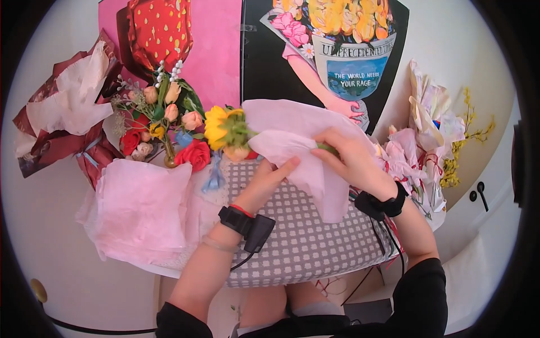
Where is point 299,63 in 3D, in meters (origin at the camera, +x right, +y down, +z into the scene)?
(0.089, -0.247, 0.365)

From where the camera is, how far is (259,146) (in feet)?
0.938

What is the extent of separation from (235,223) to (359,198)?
0.224 meters

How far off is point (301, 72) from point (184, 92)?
31.4 cm

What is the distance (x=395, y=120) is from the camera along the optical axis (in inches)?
19.22

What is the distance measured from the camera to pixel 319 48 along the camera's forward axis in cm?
33.3

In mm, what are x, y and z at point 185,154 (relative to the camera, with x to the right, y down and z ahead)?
(-198, -26, 409)

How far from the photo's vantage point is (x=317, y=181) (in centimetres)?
27.3

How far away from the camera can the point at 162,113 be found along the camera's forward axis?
11.30 inches

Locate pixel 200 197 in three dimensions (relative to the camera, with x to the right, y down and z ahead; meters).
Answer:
(-0.150, 0.079, 0.393)

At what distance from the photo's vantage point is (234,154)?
307 millimetres

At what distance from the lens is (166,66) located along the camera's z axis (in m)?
0.341

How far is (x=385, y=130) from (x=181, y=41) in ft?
2.325

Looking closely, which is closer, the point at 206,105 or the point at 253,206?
the point at 253,206

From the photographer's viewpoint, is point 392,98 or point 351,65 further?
point 392,98

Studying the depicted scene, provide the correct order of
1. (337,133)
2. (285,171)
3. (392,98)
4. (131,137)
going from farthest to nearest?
(392,98) → (131,137) → (285,171) → (337,133)

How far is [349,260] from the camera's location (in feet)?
0.973

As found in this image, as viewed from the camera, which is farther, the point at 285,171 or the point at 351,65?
the point at 351,65

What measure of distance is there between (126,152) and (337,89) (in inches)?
24.23

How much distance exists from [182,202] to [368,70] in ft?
1.877

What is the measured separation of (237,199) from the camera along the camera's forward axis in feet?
0.993

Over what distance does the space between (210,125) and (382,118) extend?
0.557m

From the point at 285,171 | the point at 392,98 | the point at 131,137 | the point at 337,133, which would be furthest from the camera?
the point at 392,98
